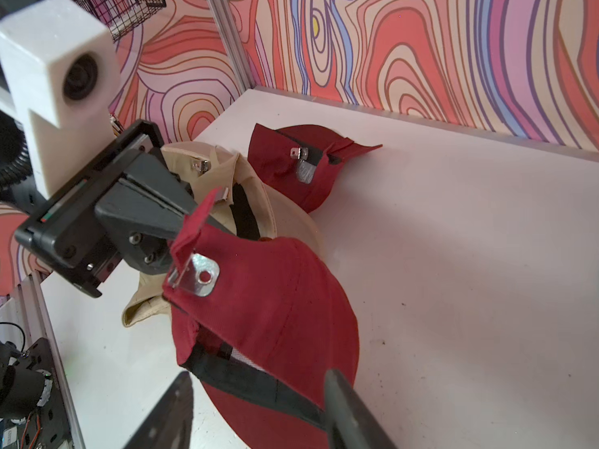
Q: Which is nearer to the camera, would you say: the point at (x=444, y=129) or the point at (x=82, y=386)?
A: the point at (x=82, y=386)
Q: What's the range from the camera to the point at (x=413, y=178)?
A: 46.8 centimeters
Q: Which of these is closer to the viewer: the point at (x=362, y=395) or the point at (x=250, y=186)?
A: the point at (x=362, y=395)
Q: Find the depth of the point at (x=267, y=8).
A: 61.1 centimeters
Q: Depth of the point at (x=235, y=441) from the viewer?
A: 30.4 centimeters
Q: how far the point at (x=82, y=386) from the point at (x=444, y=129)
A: 71.6 centimeters
